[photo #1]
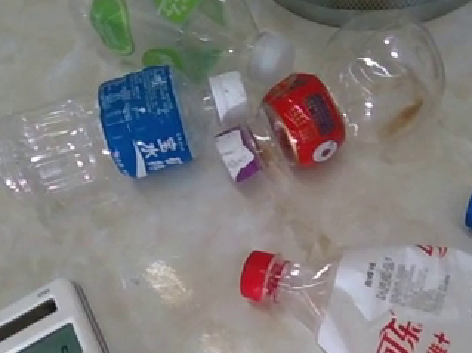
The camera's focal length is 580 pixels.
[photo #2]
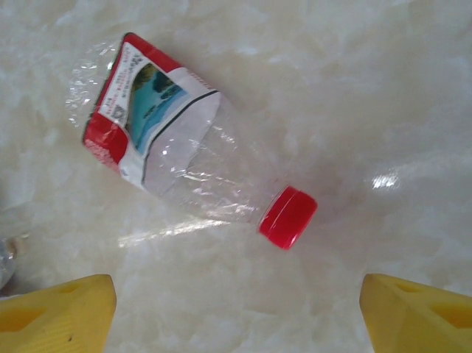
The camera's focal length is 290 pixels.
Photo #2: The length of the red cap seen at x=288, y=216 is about 3.0 cm.
